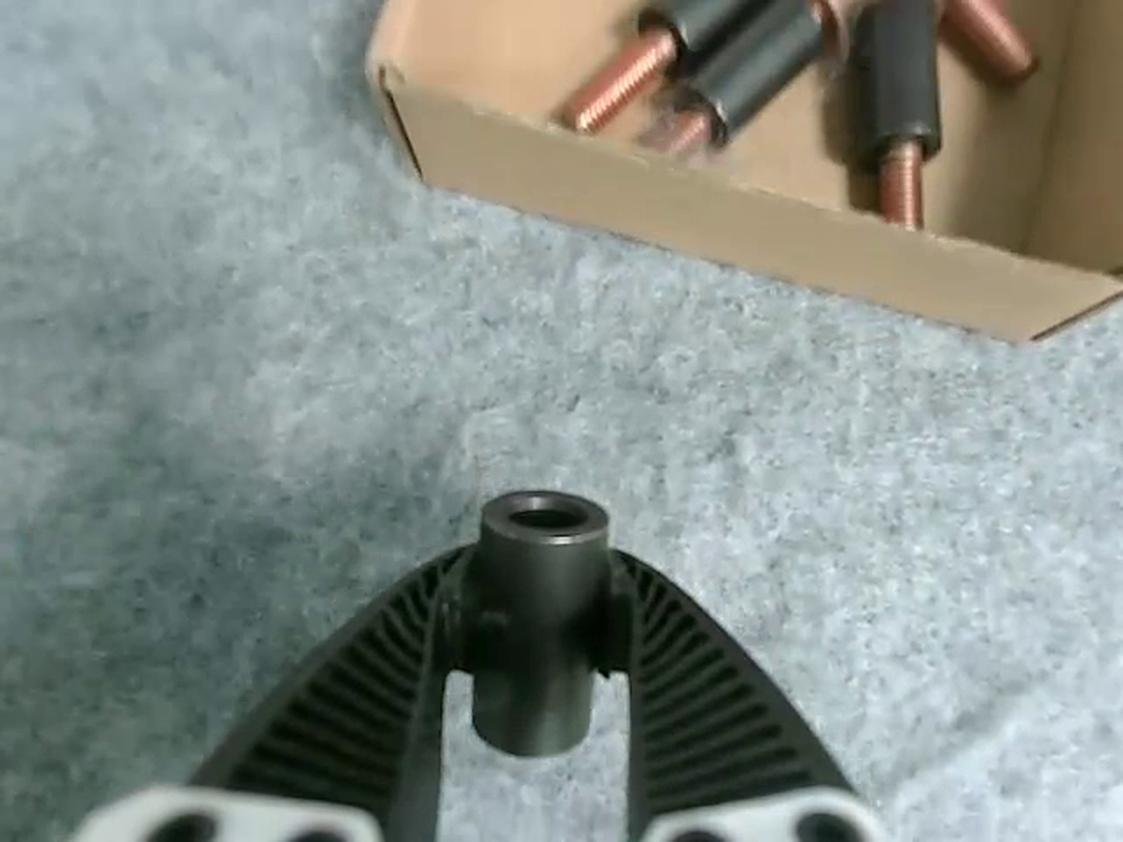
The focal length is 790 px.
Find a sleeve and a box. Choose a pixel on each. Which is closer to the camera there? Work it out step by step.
Sleeve: at (536, 676), depth ≈ 11.2 cm
Box: at (704, 202), depth ≈ 15.7 cm
Comparison: 11.2 < 15.7
Answer: sleeve
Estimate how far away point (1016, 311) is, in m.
0.163
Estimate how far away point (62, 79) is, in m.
0.191
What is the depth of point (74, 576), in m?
0.164
